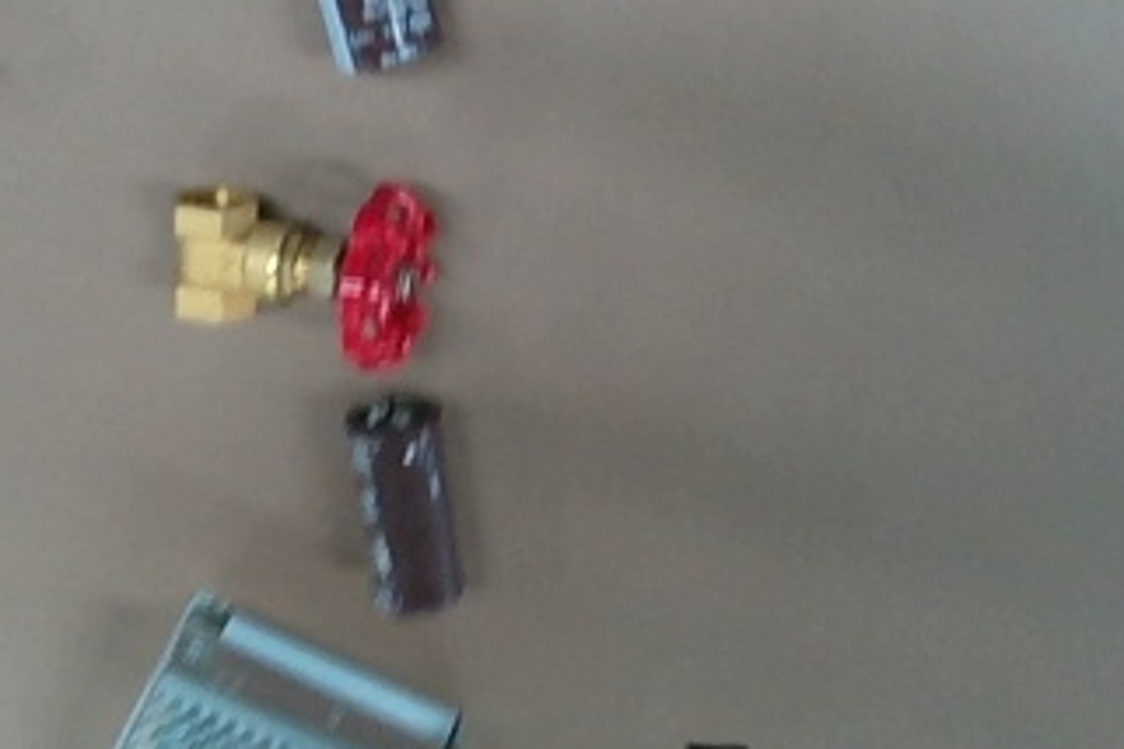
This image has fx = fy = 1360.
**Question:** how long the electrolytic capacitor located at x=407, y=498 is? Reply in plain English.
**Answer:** The overall length of the electrolytic capacitor located at x=407, y=498 works out to 6.8 cm.

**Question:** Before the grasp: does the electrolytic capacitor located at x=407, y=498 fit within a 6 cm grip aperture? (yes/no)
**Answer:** yes

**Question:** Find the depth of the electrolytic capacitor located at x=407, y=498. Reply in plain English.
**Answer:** Measured from the camera, the electrolytic capacitor located at x=407, y=498 is 40.0 cm away.

